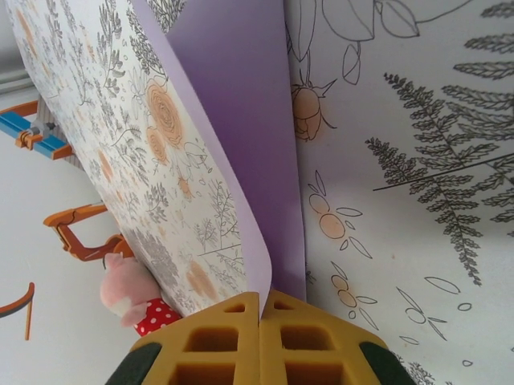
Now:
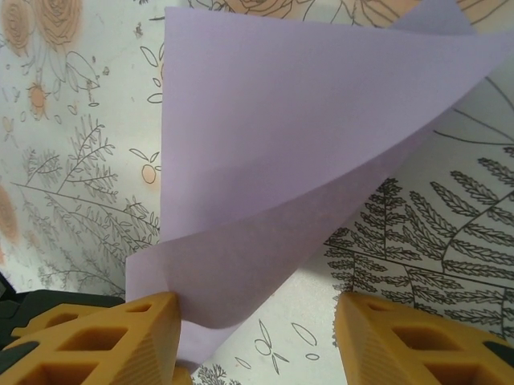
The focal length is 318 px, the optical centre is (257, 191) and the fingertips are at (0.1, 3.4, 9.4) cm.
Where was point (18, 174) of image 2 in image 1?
[198, 247]
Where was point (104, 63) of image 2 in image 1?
[201, 138]
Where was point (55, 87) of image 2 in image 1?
[188, 173]
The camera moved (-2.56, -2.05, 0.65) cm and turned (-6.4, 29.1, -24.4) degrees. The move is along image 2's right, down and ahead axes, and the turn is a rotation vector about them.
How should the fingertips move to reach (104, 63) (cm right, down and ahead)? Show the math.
In image 1: (201, 138)
Lens distortion: small
With the camera's turn undone = (201, 138) rotated by (6.4, -29.1, 24.4) degrees = (47, 19)
Shift in x = 47 - 104 = -57 px
Pixels from centre = 47 - 257 = -210 px
Depth = (focal length * move right - pixels from centre * move ahead) / shift = (318 * (-2.56) - (-210) * 0.65) / (-57) = (-814.08 - (-136.5)) / (-57) = -677.58 / (-57) = 11.9 cm
Right of the camera = (x - centre x) * depth / focal length = (104 - 257) * 11.9 / 318 = -5.7 cm
Down from the camera = (y - centre y) * depth / focal length = (63 - 191) * 11.9 / 318 = -4.8 cm
From the fingertips = (right, down, depth) - fingertips = (-5.7, -4.8, 11.9) - (0.1, 3.4, 9.4) = (-5.8, -8.2, 2.5) cm
If I closed now, would that point be between the fingertips? no
